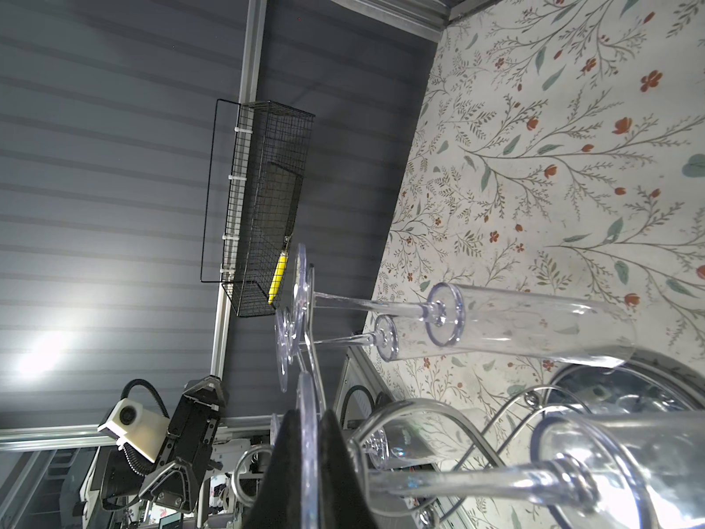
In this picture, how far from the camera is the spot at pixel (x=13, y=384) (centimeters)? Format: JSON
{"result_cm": 57.5}

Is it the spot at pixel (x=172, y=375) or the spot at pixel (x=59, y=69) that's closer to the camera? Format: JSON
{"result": "spot at pixel (x=59, y=69)"}

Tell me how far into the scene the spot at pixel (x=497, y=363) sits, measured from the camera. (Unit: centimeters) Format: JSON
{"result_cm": 45.9}

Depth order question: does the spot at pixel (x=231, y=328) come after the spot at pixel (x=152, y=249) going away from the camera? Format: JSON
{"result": true}

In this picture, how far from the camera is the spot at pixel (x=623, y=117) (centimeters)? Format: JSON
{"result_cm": 35.2}

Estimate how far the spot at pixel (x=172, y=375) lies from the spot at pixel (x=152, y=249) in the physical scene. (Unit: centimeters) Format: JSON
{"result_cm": 32.3}

